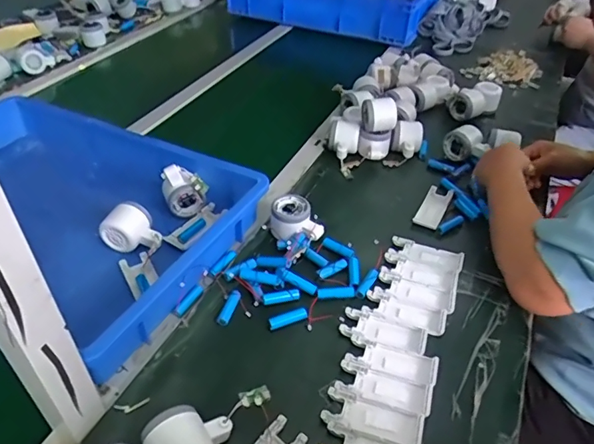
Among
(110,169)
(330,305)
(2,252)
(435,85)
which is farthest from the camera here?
(435,85)

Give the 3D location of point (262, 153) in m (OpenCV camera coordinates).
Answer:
(-0.109, -0.215, 1.510)

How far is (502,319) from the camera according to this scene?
0.641 m

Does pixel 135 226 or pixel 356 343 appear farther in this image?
pixel 135 226

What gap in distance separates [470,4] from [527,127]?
732mm

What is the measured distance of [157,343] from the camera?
23.66 inches

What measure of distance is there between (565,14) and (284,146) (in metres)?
0.847

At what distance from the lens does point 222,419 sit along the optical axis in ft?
1.646

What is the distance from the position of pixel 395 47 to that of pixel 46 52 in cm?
97.8

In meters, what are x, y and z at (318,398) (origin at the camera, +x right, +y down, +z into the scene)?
(0.025, 0.201, 0.552)

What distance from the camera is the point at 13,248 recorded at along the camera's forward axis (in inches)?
13.72

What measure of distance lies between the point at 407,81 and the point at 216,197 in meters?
0.611

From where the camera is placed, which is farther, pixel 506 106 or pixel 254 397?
pixel 506 106

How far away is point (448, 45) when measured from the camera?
142.1 cm

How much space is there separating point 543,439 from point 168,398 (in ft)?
1.877

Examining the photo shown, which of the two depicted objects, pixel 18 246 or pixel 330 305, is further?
pixel 330 305

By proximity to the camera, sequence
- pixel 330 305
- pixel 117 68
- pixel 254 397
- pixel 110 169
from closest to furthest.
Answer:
1. pixel 254 397
2. pixel 330 305
3. pixel 110 169
4. pixel 117 68

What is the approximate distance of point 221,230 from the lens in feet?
2.264

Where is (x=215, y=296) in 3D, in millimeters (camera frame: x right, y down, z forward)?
(-110, 101, 656)

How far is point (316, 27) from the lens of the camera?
59.79 inches

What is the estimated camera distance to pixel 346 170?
90.9 centimetres

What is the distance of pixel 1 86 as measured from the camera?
3.973 ft

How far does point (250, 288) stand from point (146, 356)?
0.158m
